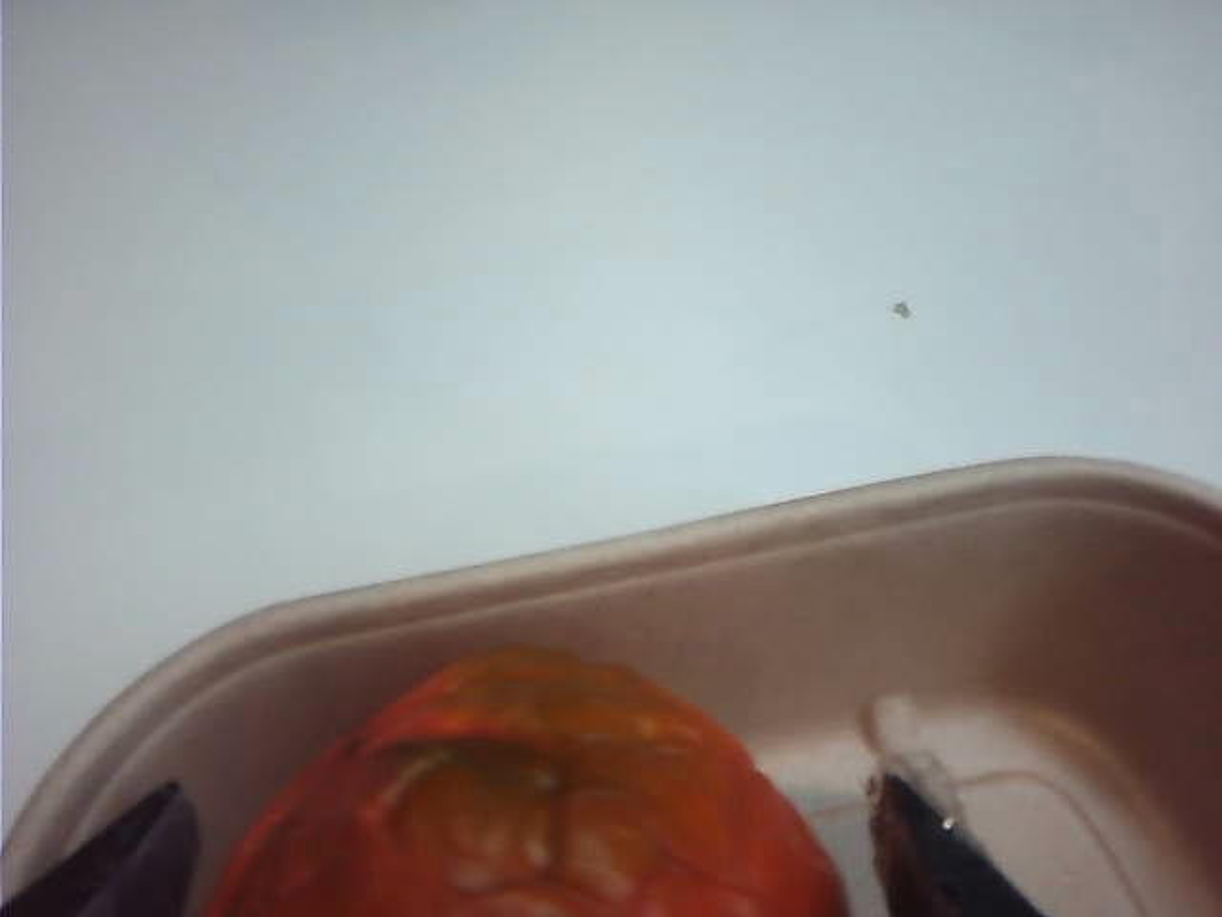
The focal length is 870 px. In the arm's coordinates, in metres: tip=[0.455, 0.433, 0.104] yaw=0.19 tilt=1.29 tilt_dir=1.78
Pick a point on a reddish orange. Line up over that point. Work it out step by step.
Reddish orange: pixel (526, 805)
Where the gripper would land: (540, 793)
Offset right in the picture ≈ 0.003 m
Offset up in the picture ≈ -0.008 m
Picture right, in the arm's axes = (cos(yaw), sin(yaw)) = (cos(0.19), sin(0.19)) = (0.982, 0.189)
Picture up, in the arm's axes = (-sin(yaw), cos(yaw)) = (-0.189, 0.982)
Move = offset right * picture right + offset up * picture up = 0.003 * (0.982, 0.189) + (-0.008) * (-0.189, 0.982) = (0.004, -0.007) m
Target = tip + move = (0.455, 0.433) + (0.004, -0.007) = (0.459, 0.426) m
Distance to move = sqrt(0.004^2 + (-0.007)^2) = 0.008 m
Lined up to begin with (within 0.02 m)? 0.008 < 0.02, so yes
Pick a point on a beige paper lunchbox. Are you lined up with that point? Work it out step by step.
Beige paper lunchbox: pixel (764, 554)
Where the gripper would land: (540, 793)
Offset right in the picture ≈ 0.029 m
Offset up in the picture ≈ 0.045 m
Picture right, in the arm's axes = (cos(yaw), sin(yaw)) = (cos(0.19), sin(0.19)) = (0.982, 0.189)
Picture up, in the arm's axes = (-sin(yaw), cos(yaw)) = (-0.189, 0.982)
Move = offset right * picture right + offset up * picture up = 0.029 * (0.982, 0.189) + 0.045 * (-0.189, 0.982) = (0.020, 0.050) m
Target = tip + move = (0.455, 0.433) + (0.020, 0.050) = (0.475, 0.483) m
Distance to move = sqrt(0.020^2 + 0.050^2) = 0.054 m
Lined up (within 0.02 m)? 0.054 >= 0.02, so no
